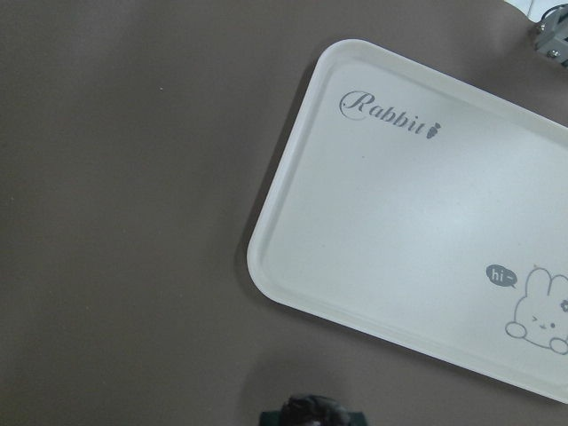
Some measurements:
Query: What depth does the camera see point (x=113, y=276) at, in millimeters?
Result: 292
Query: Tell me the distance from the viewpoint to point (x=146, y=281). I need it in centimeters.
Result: 29.5
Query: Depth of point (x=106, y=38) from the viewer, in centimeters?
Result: 31.6
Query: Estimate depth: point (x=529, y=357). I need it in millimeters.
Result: 331
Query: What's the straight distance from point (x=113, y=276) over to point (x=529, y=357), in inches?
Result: 12.9
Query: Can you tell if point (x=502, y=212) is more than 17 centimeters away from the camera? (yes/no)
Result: yes
